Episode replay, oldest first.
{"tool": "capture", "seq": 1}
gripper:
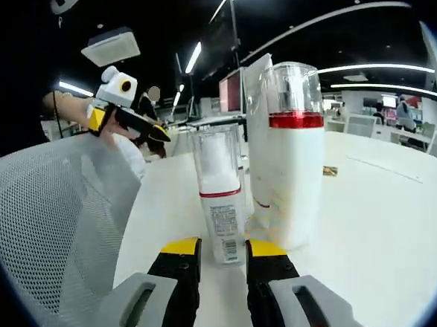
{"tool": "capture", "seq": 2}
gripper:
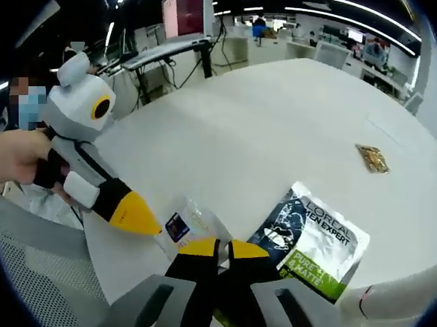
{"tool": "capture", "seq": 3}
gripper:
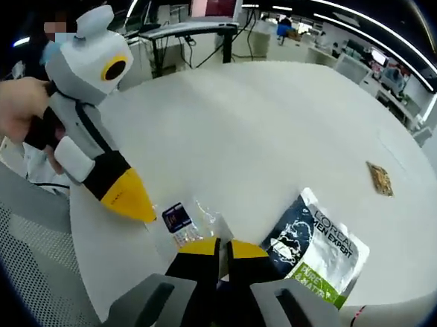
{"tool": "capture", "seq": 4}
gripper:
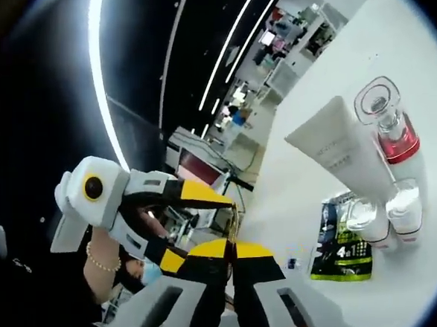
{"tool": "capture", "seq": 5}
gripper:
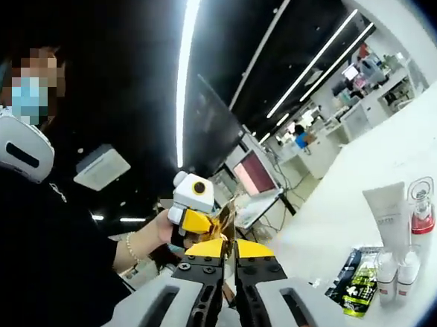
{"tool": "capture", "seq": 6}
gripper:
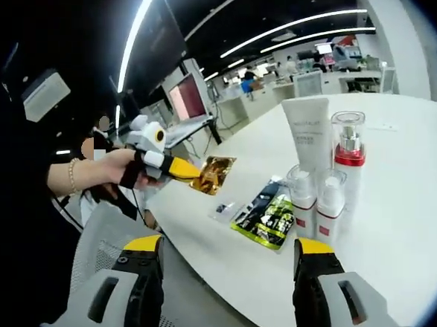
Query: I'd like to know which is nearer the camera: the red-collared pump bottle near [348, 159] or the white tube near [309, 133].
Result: I'd say the red-collared pump bottle.
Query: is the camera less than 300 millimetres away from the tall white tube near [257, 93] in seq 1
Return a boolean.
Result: true
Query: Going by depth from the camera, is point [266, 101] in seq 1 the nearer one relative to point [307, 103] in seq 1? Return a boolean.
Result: false
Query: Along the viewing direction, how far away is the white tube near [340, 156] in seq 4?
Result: Somewhere near 93 millimetres.
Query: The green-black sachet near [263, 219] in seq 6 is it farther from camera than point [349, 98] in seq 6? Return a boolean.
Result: false
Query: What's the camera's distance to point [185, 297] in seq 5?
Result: Somewhere near 43 millimetres.
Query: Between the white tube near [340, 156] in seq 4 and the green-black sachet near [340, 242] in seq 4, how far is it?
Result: Looks like 173 millimetres.
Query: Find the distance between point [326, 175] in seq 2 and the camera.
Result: I'd say 167 millimetres.
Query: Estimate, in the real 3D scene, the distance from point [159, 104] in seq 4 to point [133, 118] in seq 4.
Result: Best guess: 3273 millimetres.
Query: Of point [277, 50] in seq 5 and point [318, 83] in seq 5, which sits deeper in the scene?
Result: Point [318, 83] in seq 5, by depth.
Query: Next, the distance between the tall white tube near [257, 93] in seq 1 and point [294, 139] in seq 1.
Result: Around 67 millimetres.
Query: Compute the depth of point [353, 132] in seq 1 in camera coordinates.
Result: 1216 millimetres or so.
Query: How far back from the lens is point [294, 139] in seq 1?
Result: About 95 millimetres from the camera.
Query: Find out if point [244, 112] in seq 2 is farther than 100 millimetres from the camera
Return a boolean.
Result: true
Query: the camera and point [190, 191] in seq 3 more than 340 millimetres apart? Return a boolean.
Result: false
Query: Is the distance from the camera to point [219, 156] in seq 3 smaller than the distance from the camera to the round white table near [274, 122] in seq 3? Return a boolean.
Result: true
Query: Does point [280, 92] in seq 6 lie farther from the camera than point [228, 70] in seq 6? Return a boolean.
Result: false
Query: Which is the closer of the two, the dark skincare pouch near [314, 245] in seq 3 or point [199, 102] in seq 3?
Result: Looks like the dark skincare pouch near [314, 245] in seq 3.
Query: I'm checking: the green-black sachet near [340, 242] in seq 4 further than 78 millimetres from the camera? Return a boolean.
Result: true
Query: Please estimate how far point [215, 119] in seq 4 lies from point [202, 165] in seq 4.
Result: Best guess: 4780 millimetres.
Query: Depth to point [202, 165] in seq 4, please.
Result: Roughly 721 millimetres from the viewpoint.
